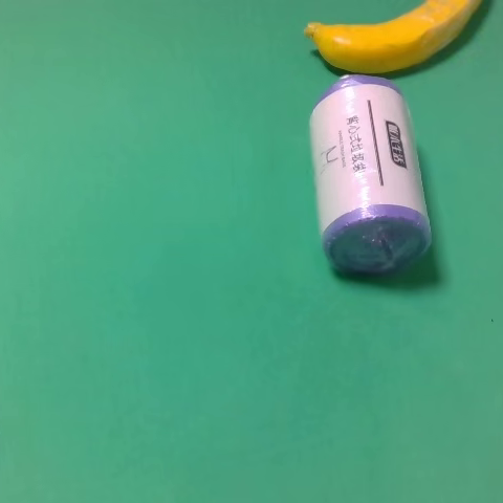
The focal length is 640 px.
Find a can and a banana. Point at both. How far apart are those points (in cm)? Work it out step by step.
Can: at (369, 178), depth ≈ 36.7 cm
Banana: at (397, 29), depth ≈ 47.9 cm
Difference in the image plane ≈ 13.1 cm
Depth difference = 47.9 - 36.7 = 11.2 cm
Distance = √(difference in the image plane² + depth difference²) = √(13.1² + 11.2²) = 17.2 cm
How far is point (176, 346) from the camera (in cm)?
38.5
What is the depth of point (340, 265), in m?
0.40
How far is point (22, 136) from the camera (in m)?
0.48
